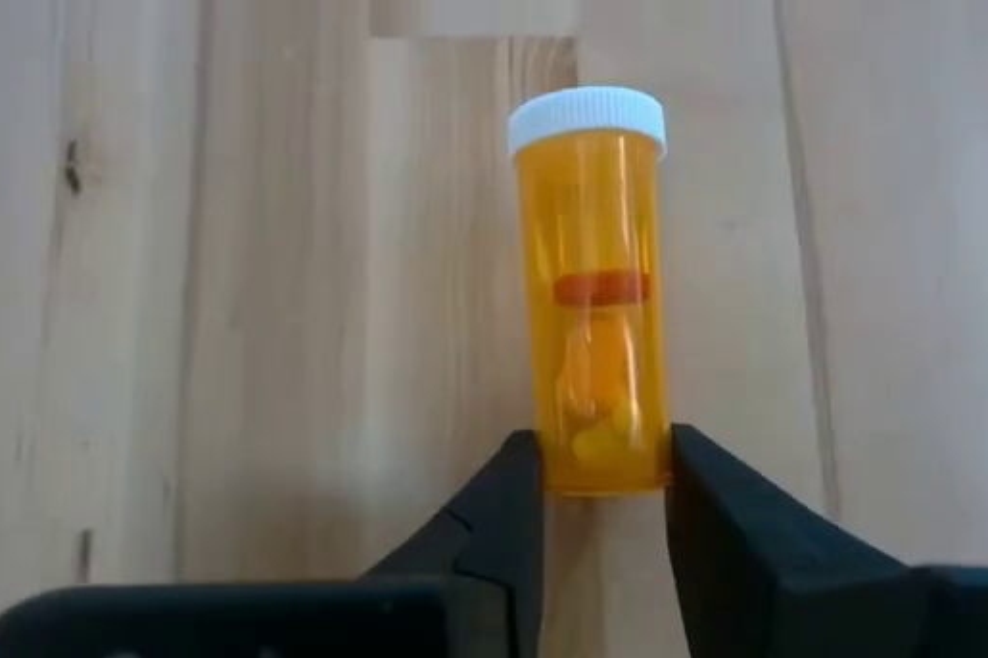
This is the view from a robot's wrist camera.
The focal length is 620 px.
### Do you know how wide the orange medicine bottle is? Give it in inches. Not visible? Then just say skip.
Best guess: 0.8 in.

